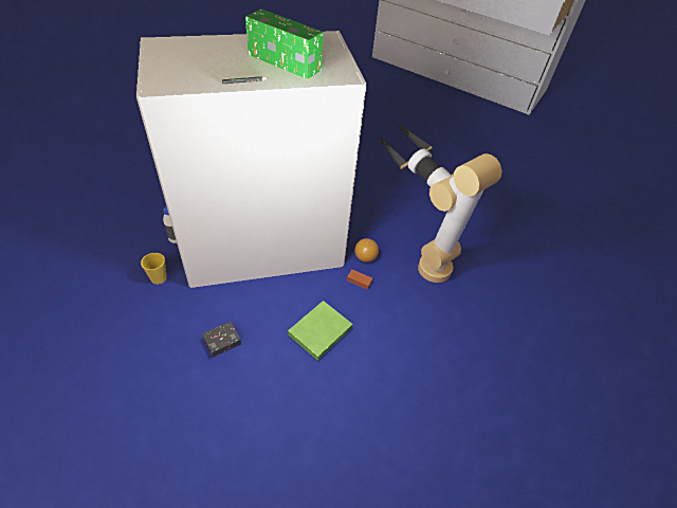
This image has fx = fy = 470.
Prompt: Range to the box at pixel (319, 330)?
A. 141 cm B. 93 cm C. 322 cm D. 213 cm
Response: A.

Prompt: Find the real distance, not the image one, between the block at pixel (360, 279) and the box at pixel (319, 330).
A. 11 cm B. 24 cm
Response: B.

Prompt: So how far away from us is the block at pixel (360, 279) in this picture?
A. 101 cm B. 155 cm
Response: B.

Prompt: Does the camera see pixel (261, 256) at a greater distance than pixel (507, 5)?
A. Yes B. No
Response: B.

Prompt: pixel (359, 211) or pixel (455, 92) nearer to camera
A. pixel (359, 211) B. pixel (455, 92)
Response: A.

